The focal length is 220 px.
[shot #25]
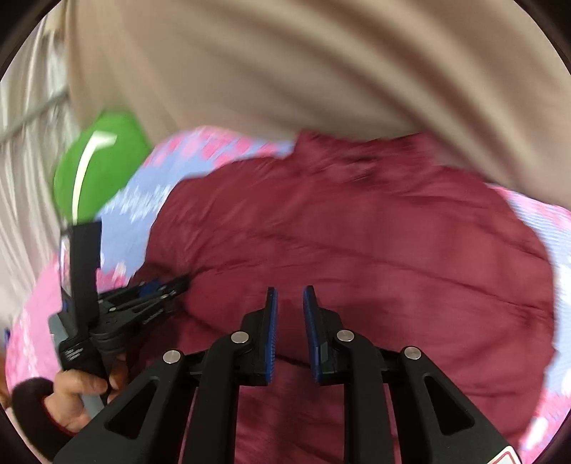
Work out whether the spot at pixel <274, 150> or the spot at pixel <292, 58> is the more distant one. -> The spot at pixel <274, 150>.
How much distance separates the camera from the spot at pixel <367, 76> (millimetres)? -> 201 millimeters.
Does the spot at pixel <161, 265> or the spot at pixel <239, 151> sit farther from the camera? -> The spot at pixel <239, 151>.
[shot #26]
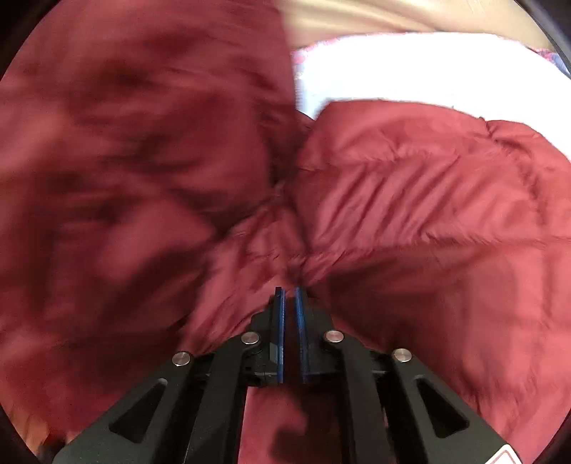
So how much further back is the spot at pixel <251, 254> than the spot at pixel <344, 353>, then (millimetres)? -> 67 millimeters.
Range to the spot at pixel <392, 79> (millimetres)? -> 196 millimeters.
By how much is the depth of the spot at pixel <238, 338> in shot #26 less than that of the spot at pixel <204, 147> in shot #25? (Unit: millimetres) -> 326 millimeters.
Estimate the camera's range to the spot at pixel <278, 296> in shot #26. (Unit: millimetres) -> 107 millimeters.
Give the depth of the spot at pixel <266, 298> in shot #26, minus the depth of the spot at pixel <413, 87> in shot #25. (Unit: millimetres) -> -66 millimeters.
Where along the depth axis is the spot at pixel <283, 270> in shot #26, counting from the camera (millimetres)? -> 128 millimeters.
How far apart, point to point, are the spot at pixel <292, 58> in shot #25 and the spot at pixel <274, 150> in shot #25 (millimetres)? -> 176 millimeters.
